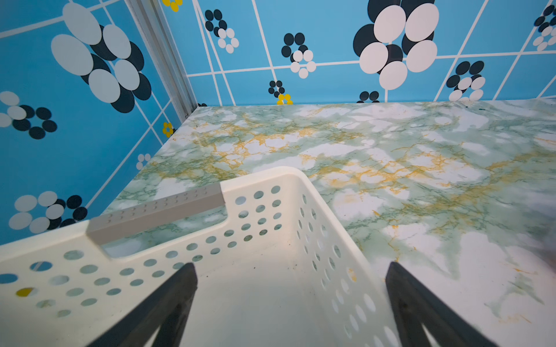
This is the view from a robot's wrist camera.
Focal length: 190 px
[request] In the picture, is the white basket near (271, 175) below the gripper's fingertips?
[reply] no
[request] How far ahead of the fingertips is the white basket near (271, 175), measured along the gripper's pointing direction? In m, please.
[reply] 0.08 m
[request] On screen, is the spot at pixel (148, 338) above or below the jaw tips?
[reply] below
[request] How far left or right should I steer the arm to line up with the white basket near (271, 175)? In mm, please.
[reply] 13 mm left
